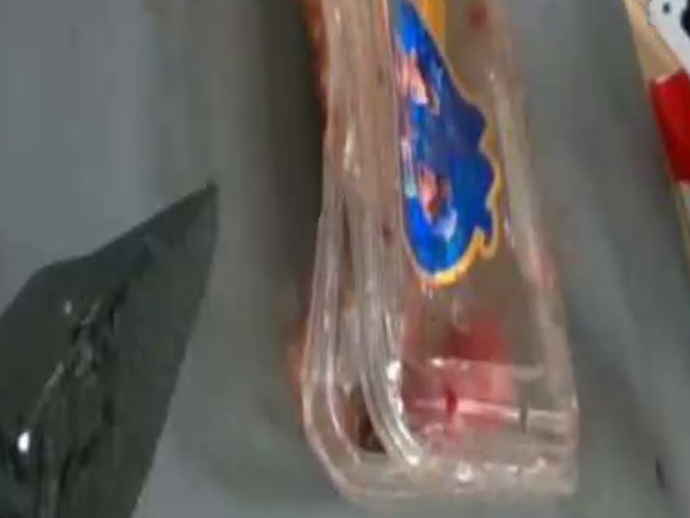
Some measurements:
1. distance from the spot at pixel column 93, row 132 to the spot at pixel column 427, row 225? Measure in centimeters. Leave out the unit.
7.8
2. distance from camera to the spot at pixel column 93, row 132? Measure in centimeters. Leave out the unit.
16.7
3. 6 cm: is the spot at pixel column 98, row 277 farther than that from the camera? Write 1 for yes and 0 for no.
1
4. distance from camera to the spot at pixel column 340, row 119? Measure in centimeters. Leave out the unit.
17.1
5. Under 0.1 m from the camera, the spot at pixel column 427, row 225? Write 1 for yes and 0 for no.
0
